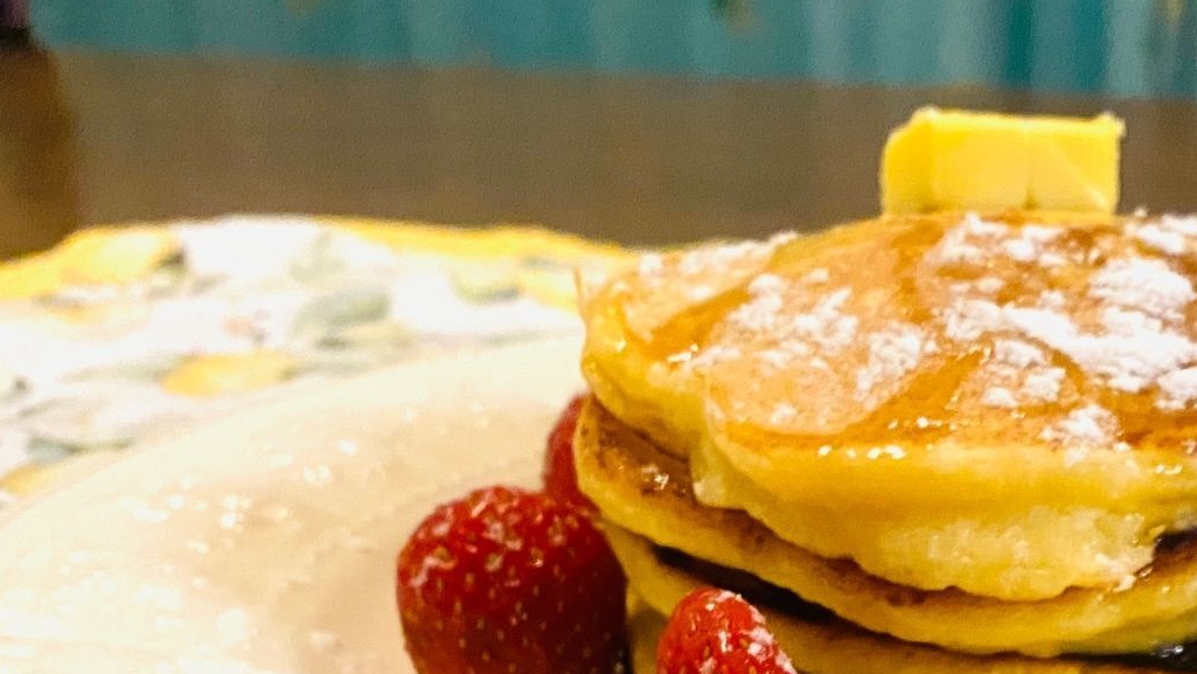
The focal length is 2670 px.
physical length of the butter pat near (1000, 162) ... 3.2 centimeters
foreground pick, the butter pat near (1000, 162) vs the pancake near (1034, 383) ... The pancake
lens-to-pancake stack distance ... 29.0 centimeters
